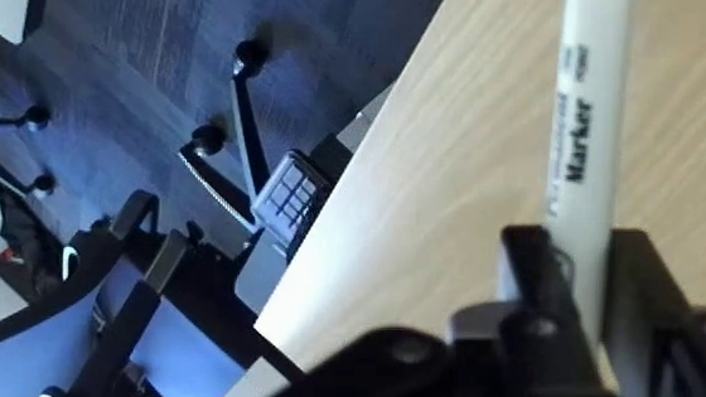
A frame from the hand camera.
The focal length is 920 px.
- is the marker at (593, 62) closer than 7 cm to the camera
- no
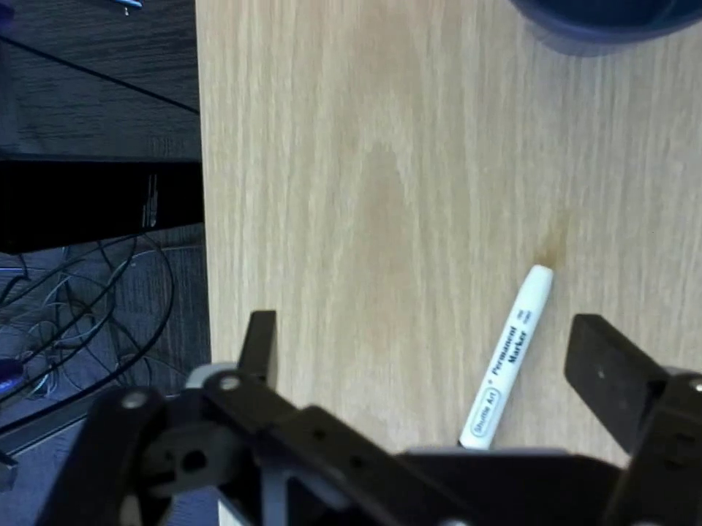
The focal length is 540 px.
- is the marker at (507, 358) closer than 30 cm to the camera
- yes
